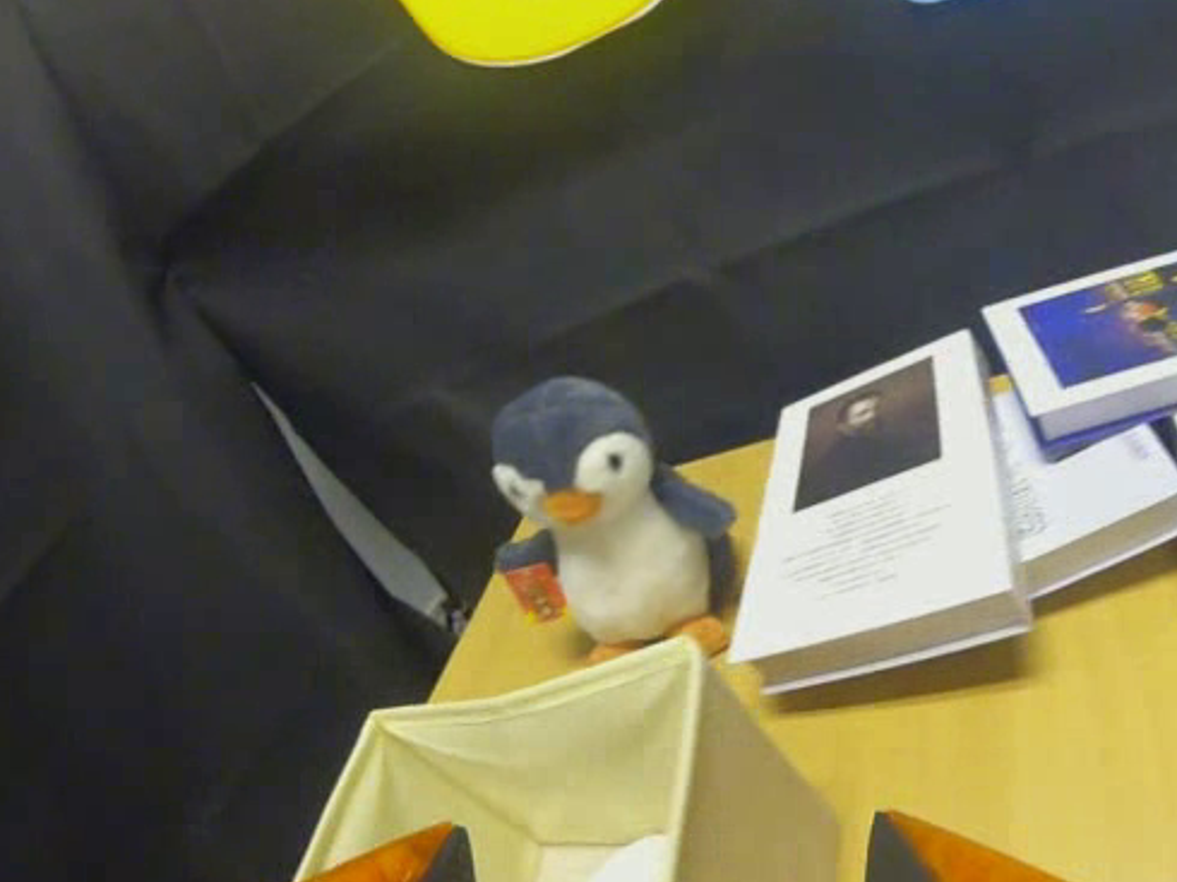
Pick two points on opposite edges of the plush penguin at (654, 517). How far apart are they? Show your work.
Real size ≈ 13.5 cm
Edges: (529, 517), (733, 517)
Size in pixels = 733 - 529 = 204 px
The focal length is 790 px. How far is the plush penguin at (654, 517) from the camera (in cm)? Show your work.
Depth = focal length · real size / size in pixels = 790 · 13.5 / 204 = 52.3 cm
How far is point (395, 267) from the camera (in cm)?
83.3
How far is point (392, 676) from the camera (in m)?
1.06
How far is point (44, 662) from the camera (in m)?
0.69
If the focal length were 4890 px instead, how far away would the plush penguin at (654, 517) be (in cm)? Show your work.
Depth = focal length · real size / size in pixels = 4890 · 13.5 / 204 = 323.6 cm
